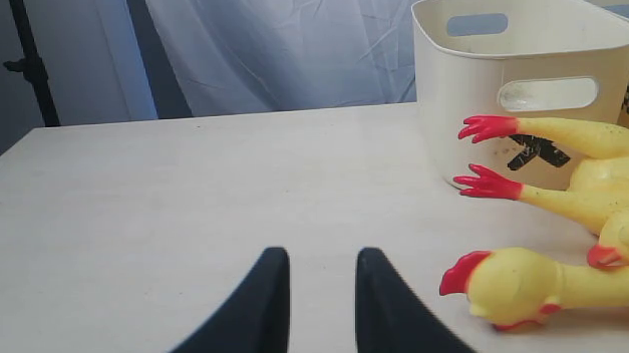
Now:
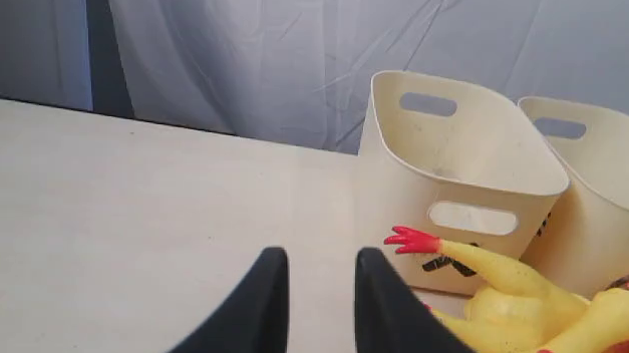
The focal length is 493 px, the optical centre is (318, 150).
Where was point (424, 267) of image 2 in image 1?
[510, 165]
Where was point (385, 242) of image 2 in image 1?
[460, 136]
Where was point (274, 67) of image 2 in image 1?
[317, 44]
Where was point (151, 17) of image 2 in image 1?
[195, 30]
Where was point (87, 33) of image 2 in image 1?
[143, 64]
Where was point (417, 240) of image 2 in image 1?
[493, 123]
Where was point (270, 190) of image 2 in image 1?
[337, 143]
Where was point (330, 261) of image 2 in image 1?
[411, 187]
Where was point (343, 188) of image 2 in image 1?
[409, 127]
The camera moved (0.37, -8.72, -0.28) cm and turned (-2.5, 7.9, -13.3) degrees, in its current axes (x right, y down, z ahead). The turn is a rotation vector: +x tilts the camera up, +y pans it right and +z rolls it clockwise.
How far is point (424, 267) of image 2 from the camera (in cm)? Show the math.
In image 1: (510, 165)
Lens distortion: small
Without the rotation = (510, 165) rotated by (2.5, -7.9, 13.3) degrees = (430, 178)
Disparity in y = 178 - 267 = -89 px
Pixels from centre = 178 - 150 = 28 px
Depth = (focal length * move down - pixels from centre * move ahead) / disparity = (493 * (-8.72) - 28 * (-0.28)) / (-89) = (-4298.96 - (-7.84)) / (-89) = -4291.12 / (-89) = 48.2 cm
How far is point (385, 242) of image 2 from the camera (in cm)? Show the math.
In image 1: (460, 136)
Lens distortion: small
Without the rotation = (460, 136) rotated by (2.5, -7.9, 13.3) degrees = (391, 140)
Disparity in y = 140 - 242 = -102 px
Pixels from centre = 140 - 150 = -10 px
Depth = (focal length * move down - pixels from centre * move ahead) / disparity = (493 * (-8.72) - (-10) * (-0.28)) / (-102) = (-4298.96 - 2.8) / (-102) = -4301.76 / (-102) = 42.2 cm
